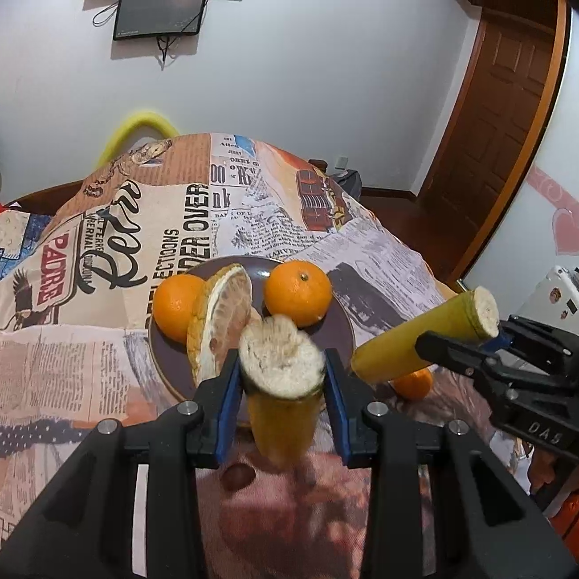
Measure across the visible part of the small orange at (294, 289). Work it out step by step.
Actual size ≈ 6.3 cm
Edges: (269, 277), (328, 306)
Size in the image = √((328 - 269)² + (306 - 277)²) = 66 px
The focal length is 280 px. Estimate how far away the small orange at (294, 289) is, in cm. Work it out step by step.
Distance from the camera = focal length × actual size / size in the image = 280 × 6.3 / 66 = 26.7 cm
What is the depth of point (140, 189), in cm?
42.4
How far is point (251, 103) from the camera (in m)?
1.208
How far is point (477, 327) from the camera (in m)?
0.123
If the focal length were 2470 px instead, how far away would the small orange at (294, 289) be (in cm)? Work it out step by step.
Distance from the camera = focal length × actual size / size in the image = 2470 × 6.3 / 66 = 235.8 cm
